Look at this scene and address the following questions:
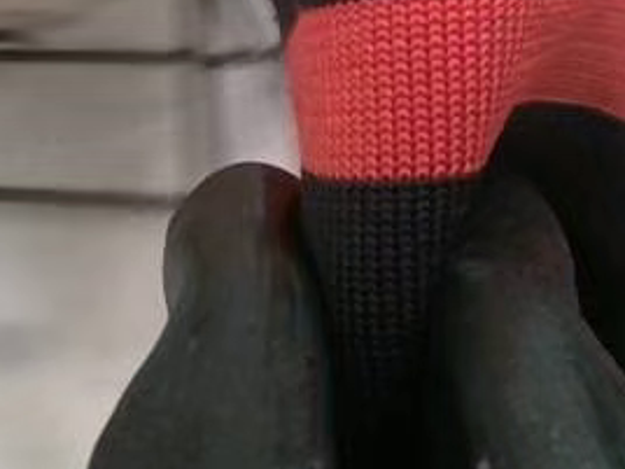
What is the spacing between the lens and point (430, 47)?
0.219 feet

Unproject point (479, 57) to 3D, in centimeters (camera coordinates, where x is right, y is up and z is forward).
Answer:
(1.2, 1.3, 6.8)

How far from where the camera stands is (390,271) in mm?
71

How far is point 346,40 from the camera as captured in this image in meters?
0.07

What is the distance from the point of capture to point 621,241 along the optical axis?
0.10 m

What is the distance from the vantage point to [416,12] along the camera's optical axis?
0.07 metres

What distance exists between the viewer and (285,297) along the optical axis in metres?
0.07

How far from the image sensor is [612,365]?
0.07m

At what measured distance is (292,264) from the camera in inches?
2.85

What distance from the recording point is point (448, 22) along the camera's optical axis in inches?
2.61
